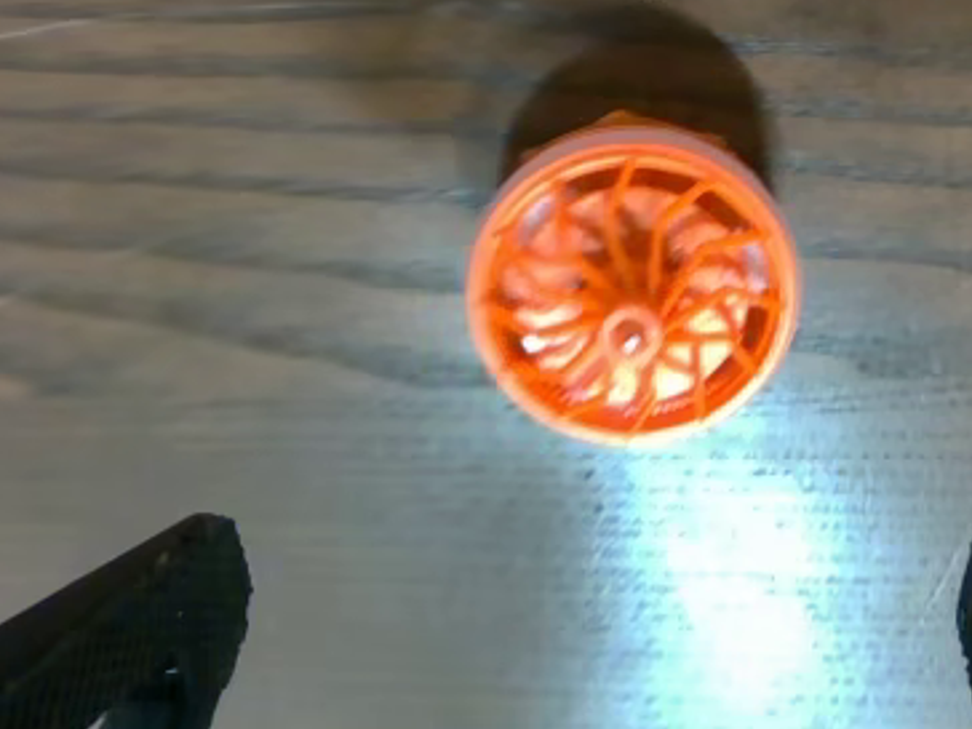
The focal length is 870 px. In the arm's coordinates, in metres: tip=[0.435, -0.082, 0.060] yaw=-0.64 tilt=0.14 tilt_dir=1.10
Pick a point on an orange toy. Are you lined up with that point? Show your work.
Orange toy: pixel (631, 292)
Where the gripper would land: (590, 385)
Error right in the image ≈ 0.006 m
Error up in the image ≈ 0.016 m
Image right, in the arm's axes = (cos(yaw), sin(yaw)) = (cos(-0.64), sin(-0.64)) = (0.802, -0.597)
Image up, in the arm's axes = (-sin(yaw), cos(yaw)) = (0.597, 0.802)
Move = error right × image right + error up × image up = 0.006 × (0.802, -0.597) + 0.016 × (0.597, 0.802) = (0.014, 0.009) m
Goal = tip + move = (0.435, -0.082) + (0.014, 0.009) = (0.449, -0.073) m
Length of the move = √(0.014² + 0.009²) = 0.017 m
Lined up (within 0.02 m)? 0.017 < 0.02, so yes
